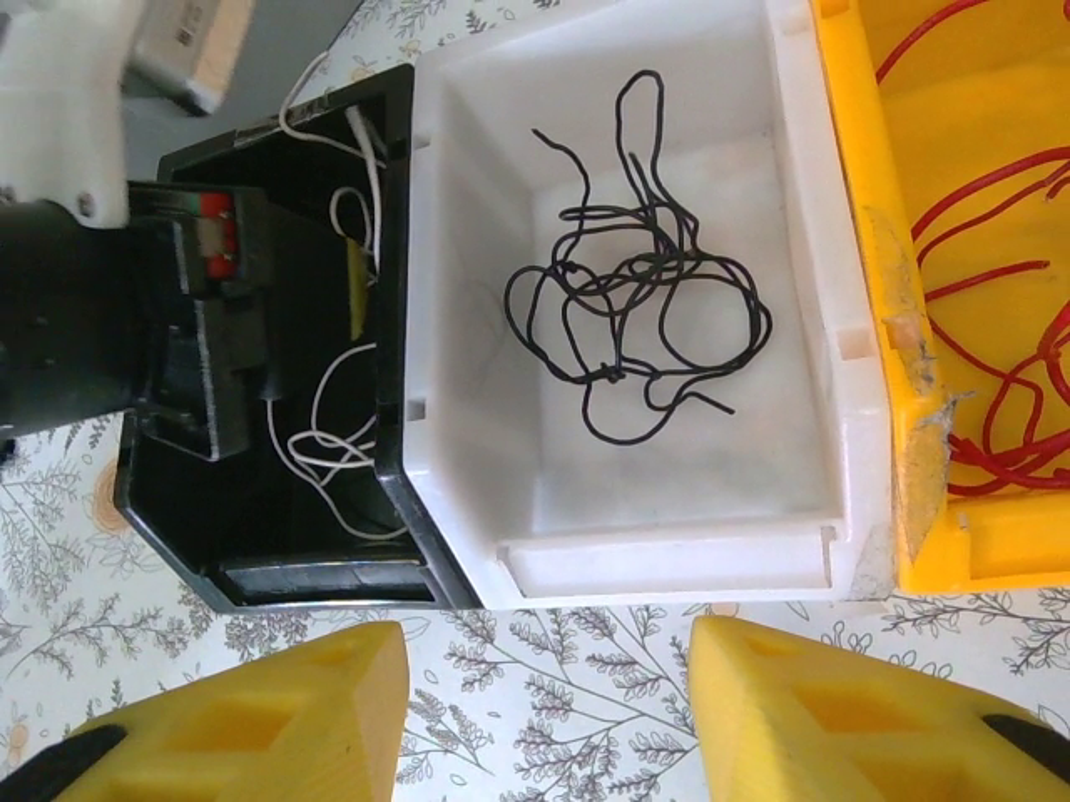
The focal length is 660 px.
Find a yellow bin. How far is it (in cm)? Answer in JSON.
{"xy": [972, 104], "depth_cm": 21.9}
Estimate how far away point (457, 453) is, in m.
0.193
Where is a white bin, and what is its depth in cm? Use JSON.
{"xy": [763, 502], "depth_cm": 21.6}
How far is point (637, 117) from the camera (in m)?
0.252
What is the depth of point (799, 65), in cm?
16.6
